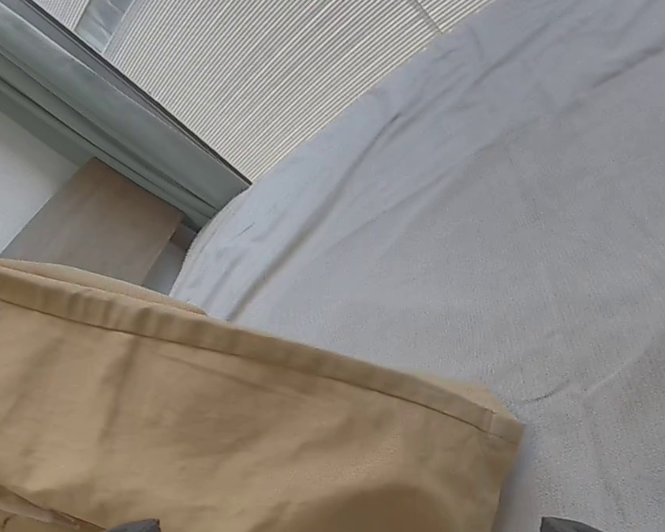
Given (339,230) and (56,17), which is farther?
(56,17)

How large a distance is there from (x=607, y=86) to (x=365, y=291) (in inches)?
13.03

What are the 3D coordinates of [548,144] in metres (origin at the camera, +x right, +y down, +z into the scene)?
(0.207, -0.123, 0.364)

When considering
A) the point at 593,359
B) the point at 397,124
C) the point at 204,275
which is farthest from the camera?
the point at 204,275

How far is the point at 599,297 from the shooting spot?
0.752 ft

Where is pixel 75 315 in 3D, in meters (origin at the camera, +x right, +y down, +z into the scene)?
(-0.124, 0.021, 0.177)

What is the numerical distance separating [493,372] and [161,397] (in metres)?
0.21

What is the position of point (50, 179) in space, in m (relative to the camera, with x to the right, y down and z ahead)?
(-0.959, -0.316, 1.244)

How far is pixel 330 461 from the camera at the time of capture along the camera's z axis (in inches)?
6.05

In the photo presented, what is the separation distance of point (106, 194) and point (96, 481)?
1369 millimetres

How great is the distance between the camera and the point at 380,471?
0.15 metres

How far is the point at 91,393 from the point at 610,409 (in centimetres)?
25.7

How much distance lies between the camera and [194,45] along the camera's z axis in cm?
118.2

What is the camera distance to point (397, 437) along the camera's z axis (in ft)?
0.53

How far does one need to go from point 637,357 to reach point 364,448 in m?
0.16

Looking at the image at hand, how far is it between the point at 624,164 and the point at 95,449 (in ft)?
1.27

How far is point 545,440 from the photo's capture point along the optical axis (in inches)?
7.85

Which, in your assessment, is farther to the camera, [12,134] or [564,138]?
[12,134]

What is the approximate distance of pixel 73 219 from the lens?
115.8 cm

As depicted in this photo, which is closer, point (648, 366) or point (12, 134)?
point (648, 366)

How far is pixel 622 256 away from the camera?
234 mm

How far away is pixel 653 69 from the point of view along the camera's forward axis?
1.027 ft

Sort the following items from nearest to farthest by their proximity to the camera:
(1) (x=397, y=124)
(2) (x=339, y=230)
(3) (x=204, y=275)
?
1. (2) (x=339, y=230)
2. (1) (x=397, y=124)
3. (3) (x=204, y=275)
